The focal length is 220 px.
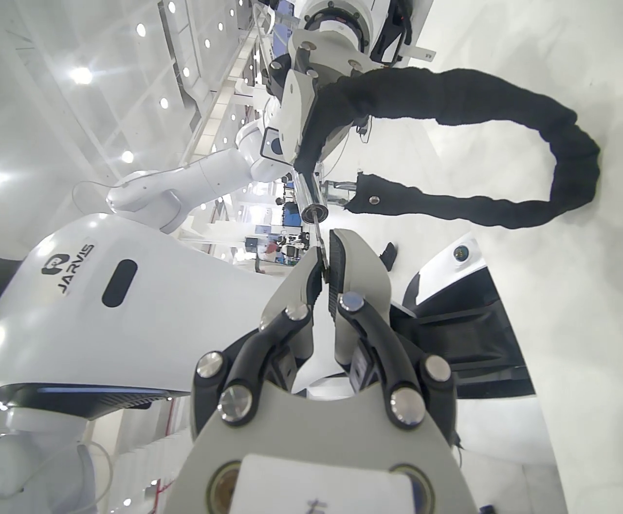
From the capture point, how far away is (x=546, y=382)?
0.219 m

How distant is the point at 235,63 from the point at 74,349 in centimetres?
674.2

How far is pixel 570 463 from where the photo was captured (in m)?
0.194

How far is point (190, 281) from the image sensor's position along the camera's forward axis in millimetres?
334

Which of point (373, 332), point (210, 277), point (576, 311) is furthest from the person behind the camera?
point (210, 277)

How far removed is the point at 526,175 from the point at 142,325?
0.491 meters

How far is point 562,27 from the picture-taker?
22.1cm

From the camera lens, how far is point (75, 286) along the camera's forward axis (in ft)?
0.781

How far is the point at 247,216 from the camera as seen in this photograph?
4.753 metres

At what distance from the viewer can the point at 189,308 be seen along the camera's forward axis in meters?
0.312

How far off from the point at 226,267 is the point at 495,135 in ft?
1.528

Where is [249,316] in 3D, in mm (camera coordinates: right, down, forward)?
(-139, 133, 377)

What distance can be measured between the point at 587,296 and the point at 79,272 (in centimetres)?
51.9

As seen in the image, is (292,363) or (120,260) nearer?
(292,363)

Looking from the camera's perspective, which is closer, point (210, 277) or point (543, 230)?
point (543, 230)

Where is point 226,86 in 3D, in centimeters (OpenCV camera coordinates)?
(-236.8, -349.8, 495.7)

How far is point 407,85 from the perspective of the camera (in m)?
0.142

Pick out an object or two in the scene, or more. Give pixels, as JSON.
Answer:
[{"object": "black fabric-sleeved cable", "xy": [559, 145]}, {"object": "polished chrome lock cylinder", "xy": [306, 192]}, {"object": "thin flat steel key", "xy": [318, 234]}]
